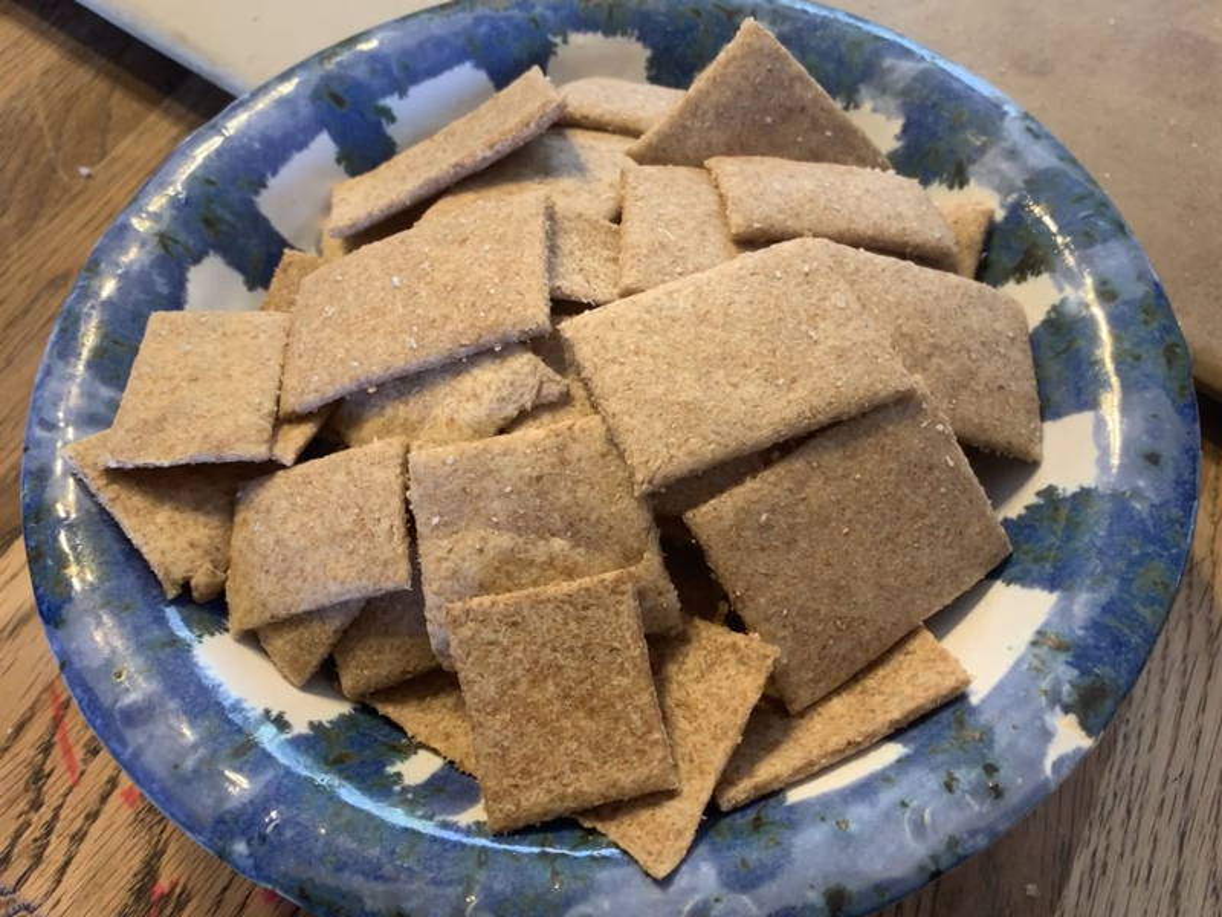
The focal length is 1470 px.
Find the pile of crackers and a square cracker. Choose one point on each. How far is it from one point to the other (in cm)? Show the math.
Pile of crackers: at (599, 448), depth ≈ 23.2 cm
Square cracker: at (732, 361), depth ≈ 23.3 cm
Difference in the image plane ≈ 2.5 cm
Depth difference = 23.3 − 23.2 = 0.1 cm
Distance = √(difference in the image plane² + depth difference²) = √(2.5² + 0.1²) = 2.5 cm
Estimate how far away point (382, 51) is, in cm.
29.5
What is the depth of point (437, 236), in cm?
25.8
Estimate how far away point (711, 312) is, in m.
0.237
